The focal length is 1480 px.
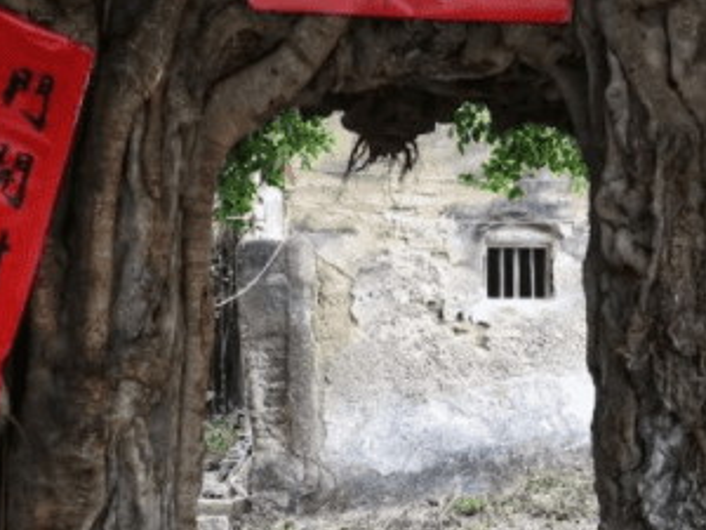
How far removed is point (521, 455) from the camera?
13155 mm

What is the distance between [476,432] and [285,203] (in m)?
2.74

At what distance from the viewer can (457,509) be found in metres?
12.7

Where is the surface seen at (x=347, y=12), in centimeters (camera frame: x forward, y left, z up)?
(465, 1, 78)

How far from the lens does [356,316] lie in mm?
13397

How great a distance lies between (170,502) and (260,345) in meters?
8.76

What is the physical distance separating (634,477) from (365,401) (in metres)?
8.70

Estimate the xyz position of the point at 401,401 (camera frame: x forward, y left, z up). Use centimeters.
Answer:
(1321, -44, -123)

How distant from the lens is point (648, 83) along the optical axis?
4.48 meters

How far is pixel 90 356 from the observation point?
14.2 ft

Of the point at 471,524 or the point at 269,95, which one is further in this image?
the point at 471,524

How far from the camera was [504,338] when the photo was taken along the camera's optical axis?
1351 centimetres

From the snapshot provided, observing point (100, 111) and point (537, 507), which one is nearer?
point (100, 111)

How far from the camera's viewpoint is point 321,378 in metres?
13.3

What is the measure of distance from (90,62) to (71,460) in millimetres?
1176

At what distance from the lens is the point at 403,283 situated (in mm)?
13492

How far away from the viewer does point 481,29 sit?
4.78 meters

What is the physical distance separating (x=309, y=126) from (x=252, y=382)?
18.3ft

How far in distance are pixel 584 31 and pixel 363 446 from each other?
28.9ft

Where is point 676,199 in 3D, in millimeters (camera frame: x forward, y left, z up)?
(4416, -977, 199)

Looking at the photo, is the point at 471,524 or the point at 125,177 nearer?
the point at 125,177
